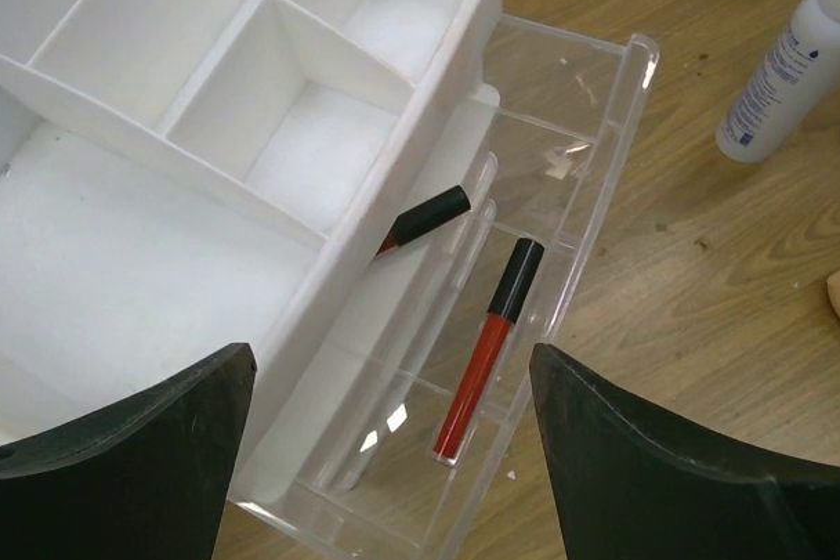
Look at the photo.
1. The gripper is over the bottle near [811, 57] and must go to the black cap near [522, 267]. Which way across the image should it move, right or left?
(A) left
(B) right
A
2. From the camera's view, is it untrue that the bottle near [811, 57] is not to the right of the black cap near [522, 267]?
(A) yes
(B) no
A
